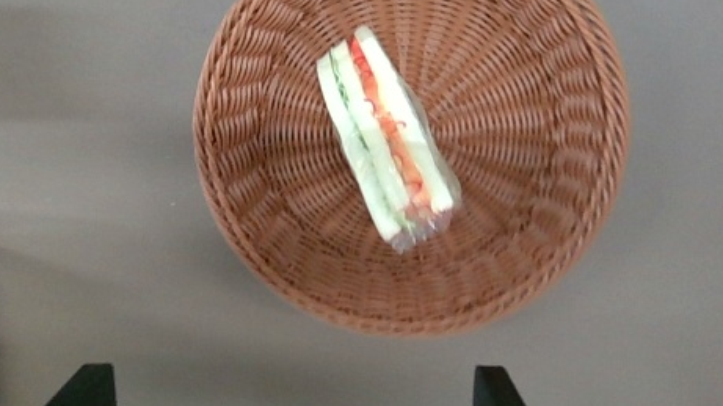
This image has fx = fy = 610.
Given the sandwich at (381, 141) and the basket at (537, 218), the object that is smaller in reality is the sandwich.
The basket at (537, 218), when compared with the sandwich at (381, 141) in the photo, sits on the right.
